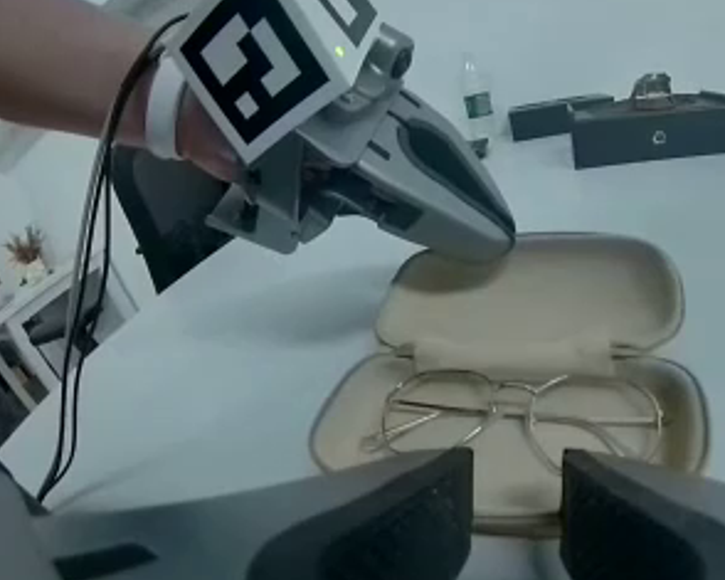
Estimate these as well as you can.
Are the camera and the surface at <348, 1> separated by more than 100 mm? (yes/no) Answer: yes
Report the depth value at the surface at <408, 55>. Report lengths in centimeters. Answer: 18.5 cm
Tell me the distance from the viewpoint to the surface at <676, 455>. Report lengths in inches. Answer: 3.8 in
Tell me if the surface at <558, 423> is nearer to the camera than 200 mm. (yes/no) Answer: yes
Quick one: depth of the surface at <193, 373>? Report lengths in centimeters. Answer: 34.1 cm
